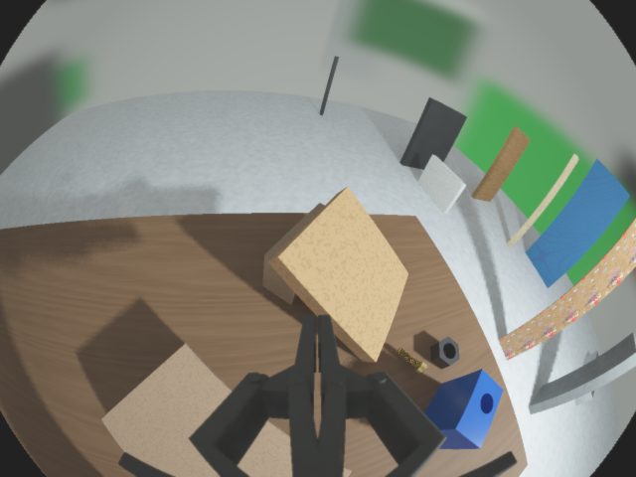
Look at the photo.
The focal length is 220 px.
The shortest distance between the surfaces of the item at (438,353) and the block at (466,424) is 2 cm.
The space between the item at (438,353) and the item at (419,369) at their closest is 2 cm.
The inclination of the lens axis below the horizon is 45 deg.
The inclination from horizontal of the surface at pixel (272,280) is 90 deg.
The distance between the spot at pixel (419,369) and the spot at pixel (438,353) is 4 cm.
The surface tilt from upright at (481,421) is 90 deg.
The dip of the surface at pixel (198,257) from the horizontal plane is 0 deg.
